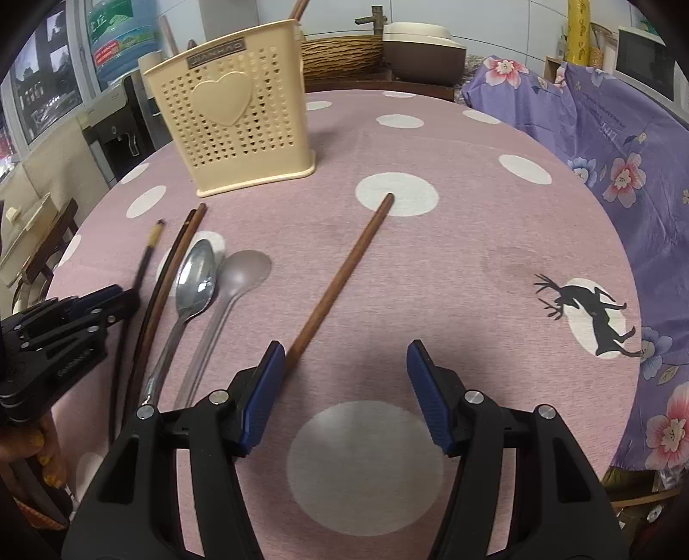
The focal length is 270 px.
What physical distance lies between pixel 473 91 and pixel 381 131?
473 millimetres

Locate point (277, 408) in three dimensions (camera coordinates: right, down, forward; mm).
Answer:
(-33, 64, 116)

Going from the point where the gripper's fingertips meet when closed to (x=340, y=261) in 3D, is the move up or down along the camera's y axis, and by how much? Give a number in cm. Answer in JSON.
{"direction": "up", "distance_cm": 4.7}

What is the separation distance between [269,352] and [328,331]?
0.041 meters

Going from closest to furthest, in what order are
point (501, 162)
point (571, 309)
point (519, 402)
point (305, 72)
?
1. point (519, 402)
2. point (571, 309)
3. point (501, 162)
4. point (305, 72)

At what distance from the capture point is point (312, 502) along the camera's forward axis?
0.281ft

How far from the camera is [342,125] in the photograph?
33.4 centimetres

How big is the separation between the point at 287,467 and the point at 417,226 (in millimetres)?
173

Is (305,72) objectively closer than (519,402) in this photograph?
No

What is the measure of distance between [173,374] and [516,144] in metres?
0.463

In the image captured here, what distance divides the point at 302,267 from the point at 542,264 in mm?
173

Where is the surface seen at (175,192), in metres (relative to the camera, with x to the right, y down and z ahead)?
(-0.212, -0.107, 0.268)

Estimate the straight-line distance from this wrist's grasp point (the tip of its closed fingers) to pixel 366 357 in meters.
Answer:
0.010

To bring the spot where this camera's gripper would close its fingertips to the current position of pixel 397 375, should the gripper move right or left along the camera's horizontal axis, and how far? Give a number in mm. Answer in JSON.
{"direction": "right", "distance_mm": 25}

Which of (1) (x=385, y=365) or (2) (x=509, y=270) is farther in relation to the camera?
(2) (x=509, y=270)

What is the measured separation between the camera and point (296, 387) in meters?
0.123

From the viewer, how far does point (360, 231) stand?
0.188 metres

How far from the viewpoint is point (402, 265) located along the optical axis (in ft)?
0.542

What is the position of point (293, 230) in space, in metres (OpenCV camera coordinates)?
(-0.039, -0.036, 0.195)

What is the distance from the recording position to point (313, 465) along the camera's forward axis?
97 mm

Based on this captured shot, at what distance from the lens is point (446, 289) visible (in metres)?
0.151

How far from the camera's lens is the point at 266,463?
98mm

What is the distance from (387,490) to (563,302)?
0.517 ft

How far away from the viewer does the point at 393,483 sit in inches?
3.51

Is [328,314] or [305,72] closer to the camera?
[328,314]

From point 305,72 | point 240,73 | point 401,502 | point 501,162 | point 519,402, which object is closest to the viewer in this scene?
point 401,502

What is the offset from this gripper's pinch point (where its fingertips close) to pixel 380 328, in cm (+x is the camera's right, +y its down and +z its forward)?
(1.8, -1.0, 1.0)
